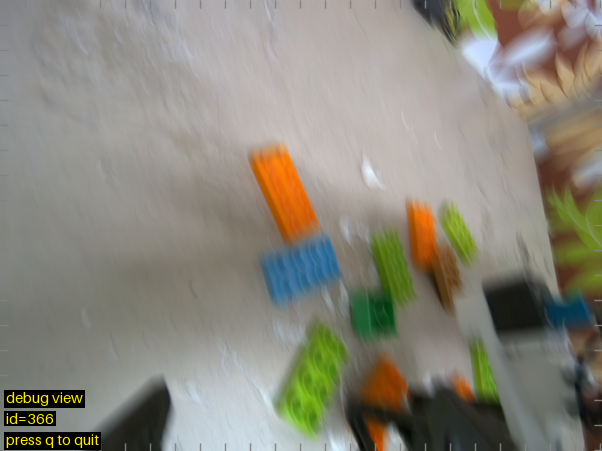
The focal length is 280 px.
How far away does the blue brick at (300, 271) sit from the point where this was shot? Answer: 209 mm.
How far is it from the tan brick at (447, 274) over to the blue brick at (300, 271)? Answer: 183 mm.
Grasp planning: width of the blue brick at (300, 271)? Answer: 30 mm.
